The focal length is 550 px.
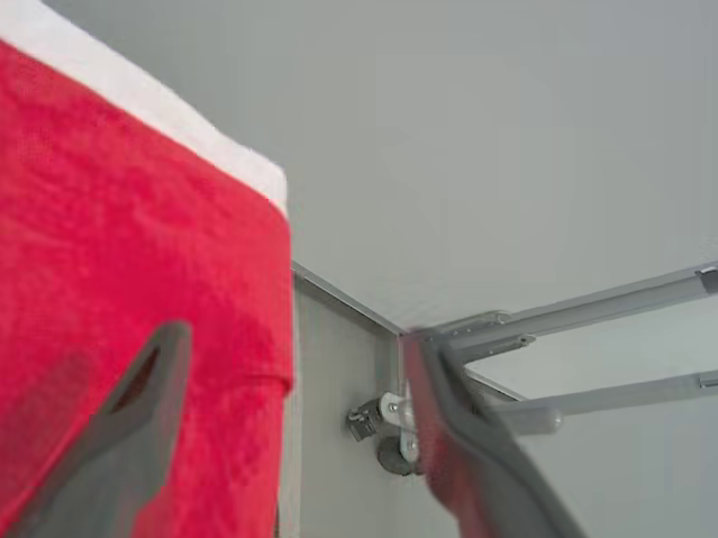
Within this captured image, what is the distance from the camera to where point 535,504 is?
0.228 feet

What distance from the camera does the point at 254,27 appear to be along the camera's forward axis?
47.8 centimetres

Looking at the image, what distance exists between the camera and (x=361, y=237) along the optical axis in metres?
0.71

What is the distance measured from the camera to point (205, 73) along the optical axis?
20.19 inches

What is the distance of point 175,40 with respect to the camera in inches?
19.06

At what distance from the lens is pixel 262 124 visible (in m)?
0.56

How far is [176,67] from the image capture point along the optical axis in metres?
0.51
